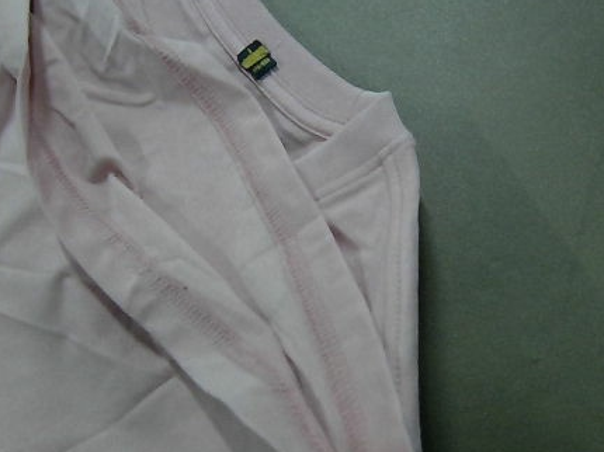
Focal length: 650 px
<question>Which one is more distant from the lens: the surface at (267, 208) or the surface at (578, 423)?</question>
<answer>The surface at (267, 208)</answer>
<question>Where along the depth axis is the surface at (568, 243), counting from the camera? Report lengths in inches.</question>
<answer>8.7in</answer>
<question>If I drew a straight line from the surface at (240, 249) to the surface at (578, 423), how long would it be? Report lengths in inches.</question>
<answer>5.2in</answer>
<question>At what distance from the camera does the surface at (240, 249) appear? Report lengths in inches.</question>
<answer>9.7in</answer>
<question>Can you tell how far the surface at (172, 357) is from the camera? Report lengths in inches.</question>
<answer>9.5in</answer>
